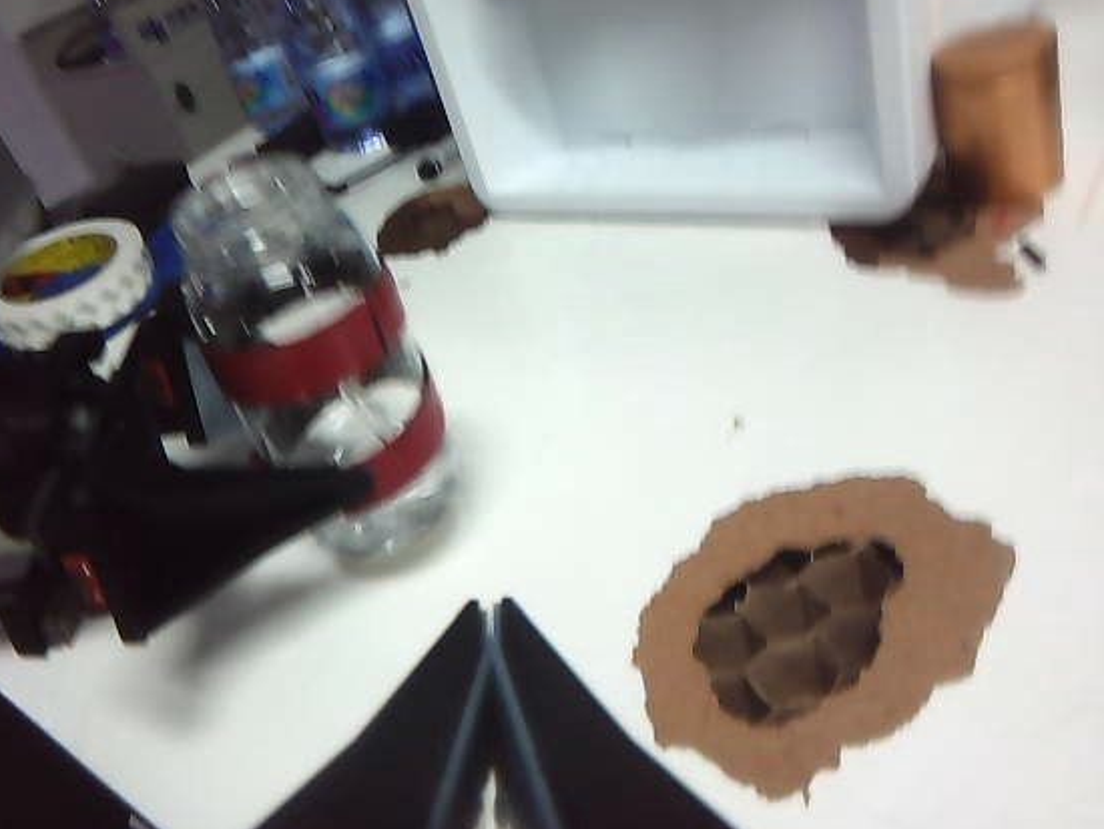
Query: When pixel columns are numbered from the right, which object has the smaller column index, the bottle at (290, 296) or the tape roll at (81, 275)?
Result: the bottle
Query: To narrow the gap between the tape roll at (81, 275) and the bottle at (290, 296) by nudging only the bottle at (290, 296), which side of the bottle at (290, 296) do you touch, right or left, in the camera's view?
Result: right
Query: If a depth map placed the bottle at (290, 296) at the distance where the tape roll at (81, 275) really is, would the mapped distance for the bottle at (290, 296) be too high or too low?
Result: too high
